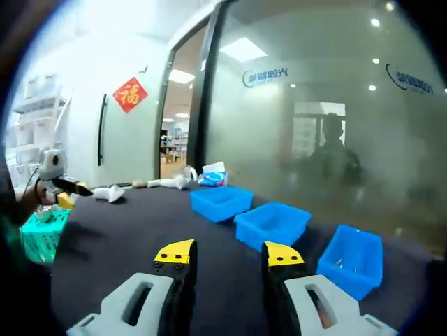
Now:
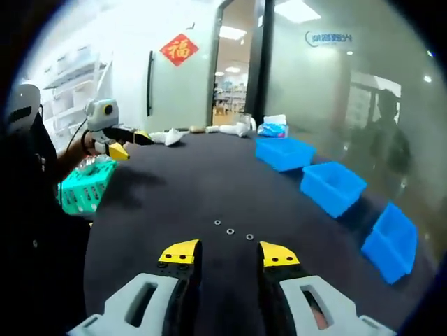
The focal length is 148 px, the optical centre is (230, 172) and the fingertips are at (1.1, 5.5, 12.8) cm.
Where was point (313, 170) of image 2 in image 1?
[247, 218]
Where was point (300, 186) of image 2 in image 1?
[236, 235]
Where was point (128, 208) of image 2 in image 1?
[81, 261]
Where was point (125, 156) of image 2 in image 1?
[71, 205]
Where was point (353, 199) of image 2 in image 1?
[297, 233]
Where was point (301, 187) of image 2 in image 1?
[236, 236]
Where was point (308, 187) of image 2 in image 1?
[243, 236]
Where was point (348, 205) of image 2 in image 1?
[293, 241]
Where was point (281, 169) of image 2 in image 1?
[217, 220]
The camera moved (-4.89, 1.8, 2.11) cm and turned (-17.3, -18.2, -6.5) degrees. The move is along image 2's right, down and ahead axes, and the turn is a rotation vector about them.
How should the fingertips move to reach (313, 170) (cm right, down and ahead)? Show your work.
Match in image 1: (247, 218)
Lens distortion: too large to triangulate
Estimated depth ≈ 29.2 cm
Right of the camera ≈ 18.5 cm
Down from the camera ≈ -0.5 cm
From the fingertips = (right, down, depth) − fingertips = (18.5, -0.5, 29.2) − (1.1, 5.5, 12.8) = (17.4, -6.0, 16.4) cm
Between the fingers? no
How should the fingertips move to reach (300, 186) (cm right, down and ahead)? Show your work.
Match in image 1: (236, 235)
Lens distortion: too large to triangulate
Estimated depth ≈ 29.7 cm
Right of the camera ≈ 15.3 cm
Down from the camera ≈ 3.1 cm
From the fingertips = (right, down, depth) − fingertips = (15.3, 3.1, 29.7) − (1.1, 5.5, 12.8) = (14.2, -2.4, 16.9) cm
Between the fingers? no
